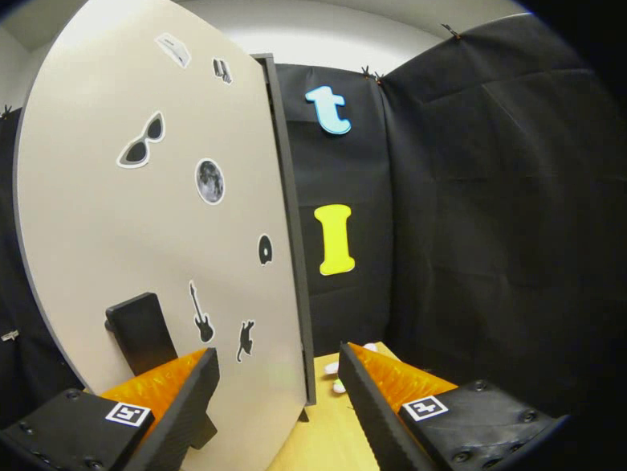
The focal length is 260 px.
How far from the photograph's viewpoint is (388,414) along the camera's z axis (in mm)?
71

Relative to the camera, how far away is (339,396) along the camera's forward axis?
23.77 inches

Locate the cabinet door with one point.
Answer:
[132,245]

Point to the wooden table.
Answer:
(317, 454)

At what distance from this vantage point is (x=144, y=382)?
7.9 cm

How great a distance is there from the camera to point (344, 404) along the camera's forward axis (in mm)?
566

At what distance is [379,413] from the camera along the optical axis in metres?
0.075
